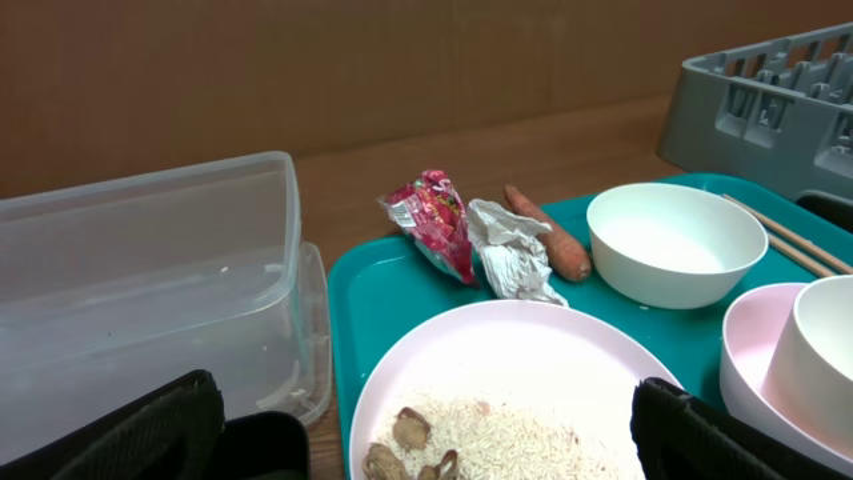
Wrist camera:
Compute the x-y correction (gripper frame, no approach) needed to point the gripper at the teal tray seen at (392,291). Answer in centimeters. 2.8 centimeters to the left, 12.0 centimeters down
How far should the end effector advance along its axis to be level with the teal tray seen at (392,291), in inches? about 9.1 inches
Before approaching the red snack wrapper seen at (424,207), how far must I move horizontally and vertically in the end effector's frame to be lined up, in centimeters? 0.3 centimeters to the left, 7.1 centimeters down
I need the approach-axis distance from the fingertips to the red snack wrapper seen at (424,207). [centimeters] about 29.2 centimeters
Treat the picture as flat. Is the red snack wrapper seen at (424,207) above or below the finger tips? above
